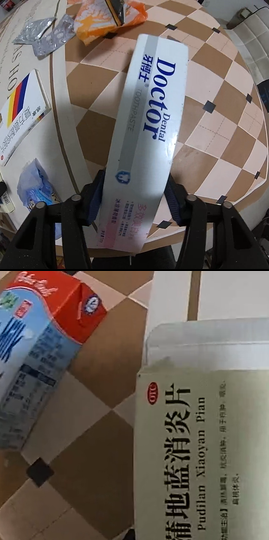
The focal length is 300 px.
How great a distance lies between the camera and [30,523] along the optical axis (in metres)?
0.14

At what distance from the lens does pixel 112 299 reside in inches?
6.00

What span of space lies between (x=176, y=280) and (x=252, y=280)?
0.04m

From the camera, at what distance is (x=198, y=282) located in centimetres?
13.9

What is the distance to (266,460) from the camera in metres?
0.09

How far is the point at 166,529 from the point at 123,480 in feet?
0.12

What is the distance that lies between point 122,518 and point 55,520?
0.124 feet

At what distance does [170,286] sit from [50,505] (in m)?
0.12

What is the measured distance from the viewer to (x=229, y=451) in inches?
3.73

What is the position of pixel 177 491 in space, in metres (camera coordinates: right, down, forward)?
(0.014, 0.029, 0.097)

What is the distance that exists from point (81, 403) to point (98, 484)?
0.04 metres

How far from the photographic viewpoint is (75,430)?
5.61 inches

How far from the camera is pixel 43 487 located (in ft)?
0.47

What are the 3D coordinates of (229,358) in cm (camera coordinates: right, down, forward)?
(3.8, -2.0, 11.4)

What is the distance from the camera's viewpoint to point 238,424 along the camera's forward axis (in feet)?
0.31

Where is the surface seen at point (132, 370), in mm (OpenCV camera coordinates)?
(-1, -16, 139)

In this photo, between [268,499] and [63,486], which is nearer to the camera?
[268,499]

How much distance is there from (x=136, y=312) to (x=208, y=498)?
97 millimetres

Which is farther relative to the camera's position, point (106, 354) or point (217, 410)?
point (106, 354)

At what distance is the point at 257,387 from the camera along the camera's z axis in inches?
3.81

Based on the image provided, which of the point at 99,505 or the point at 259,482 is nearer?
the point at 259,482
